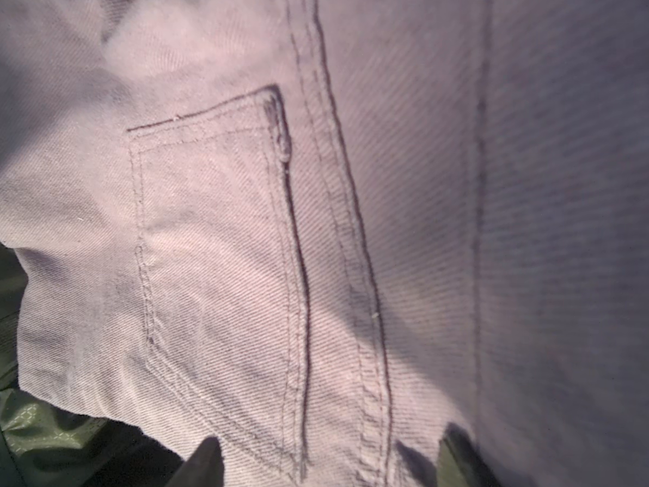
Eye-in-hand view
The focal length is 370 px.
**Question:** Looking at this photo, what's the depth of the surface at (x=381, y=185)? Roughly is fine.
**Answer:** roughly 9 centimeters

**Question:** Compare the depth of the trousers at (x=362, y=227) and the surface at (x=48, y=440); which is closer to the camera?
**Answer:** the trousers at (x=362, y=227)

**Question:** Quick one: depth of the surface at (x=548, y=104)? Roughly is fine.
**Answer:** roughly 7 centimeters

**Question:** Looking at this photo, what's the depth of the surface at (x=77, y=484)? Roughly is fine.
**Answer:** roughly 24 centimeters

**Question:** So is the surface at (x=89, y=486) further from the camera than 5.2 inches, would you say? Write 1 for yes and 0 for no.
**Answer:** 1

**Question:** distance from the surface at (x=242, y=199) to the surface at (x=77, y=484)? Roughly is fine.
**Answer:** roughly 25 centimeters

